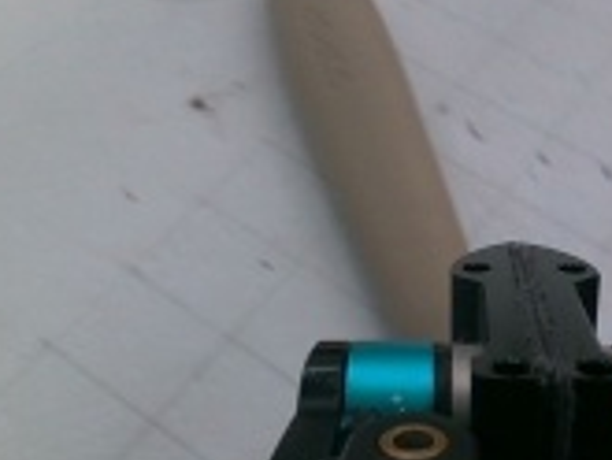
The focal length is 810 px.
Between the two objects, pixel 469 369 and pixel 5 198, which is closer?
pixel 469 369

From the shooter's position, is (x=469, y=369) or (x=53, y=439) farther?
(x=53, y=439)

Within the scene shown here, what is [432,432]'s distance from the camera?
0.200 feet

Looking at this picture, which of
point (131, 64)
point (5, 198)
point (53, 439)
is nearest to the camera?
point (53, 439)

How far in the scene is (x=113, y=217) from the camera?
162 mm

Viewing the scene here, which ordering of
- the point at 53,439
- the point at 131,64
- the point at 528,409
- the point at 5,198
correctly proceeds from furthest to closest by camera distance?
the point at 131,64 > the point at 5,198 > the point at 53,439 > the point at 528,409

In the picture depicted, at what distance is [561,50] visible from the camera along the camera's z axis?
0.616ft

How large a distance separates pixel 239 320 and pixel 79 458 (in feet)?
0.113

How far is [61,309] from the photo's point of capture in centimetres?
15.0

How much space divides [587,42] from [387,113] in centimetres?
5.9

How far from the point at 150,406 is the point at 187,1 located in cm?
10.2

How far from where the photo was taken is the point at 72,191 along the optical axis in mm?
166

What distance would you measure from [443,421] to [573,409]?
1.2cm

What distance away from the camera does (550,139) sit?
17.1 centimetres

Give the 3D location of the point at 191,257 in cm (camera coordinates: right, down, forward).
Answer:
(-2.1, 0.5, 15.6)

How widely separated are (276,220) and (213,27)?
0.057m

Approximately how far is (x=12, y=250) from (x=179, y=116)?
0.141ft

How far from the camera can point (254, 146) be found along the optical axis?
172 mm

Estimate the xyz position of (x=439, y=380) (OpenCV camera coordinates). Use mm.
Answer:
(12, 13, 70)

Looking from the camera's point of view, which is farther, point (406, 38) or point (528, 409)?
point (406, 38)

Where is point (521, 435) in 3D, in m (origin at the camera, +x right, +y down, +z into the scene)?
(0.018, 0.017, 0.065)

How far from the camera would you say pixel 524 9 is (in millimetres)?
196

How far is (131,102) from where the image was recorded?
7.06 inches
